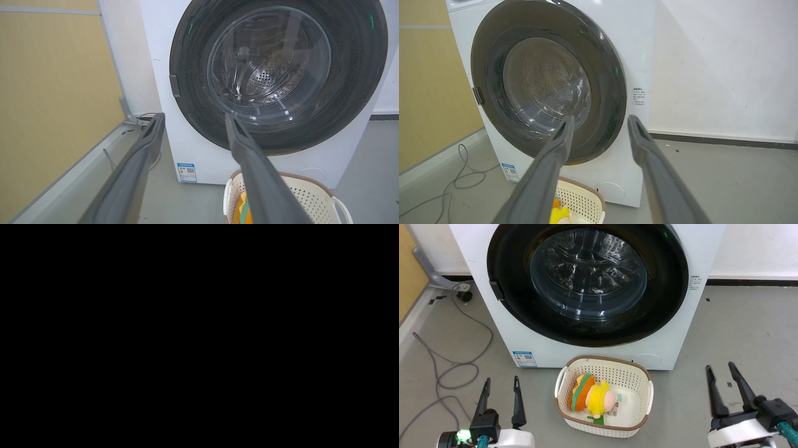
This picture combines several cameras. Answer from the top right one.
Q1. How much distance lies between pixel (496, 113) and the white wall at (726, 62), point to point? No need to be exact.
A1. The distance is about 1.04 m.

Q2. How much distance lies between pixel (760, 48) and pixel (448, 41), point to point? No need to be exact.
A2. The distance is about 1.68 m.

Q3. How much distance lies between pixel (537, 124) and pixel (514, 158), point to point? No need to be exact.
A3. The distance is about 0.21 m.

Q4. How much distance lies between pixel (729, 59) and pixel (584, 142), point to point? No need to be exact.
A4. The distance is about 0.81 m.

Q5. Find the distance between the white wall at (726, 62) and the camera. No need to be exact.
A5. I'd estimate 0.73 m.

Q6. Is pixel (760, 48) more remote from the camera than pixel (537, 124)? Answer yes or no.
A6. Yes

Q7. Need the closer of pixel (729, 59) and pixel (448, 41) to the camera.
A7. pixel (729, 59)

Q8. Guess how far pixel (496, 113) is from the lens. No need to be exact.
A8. The camera is 0.51 m from pixel (496, 113).

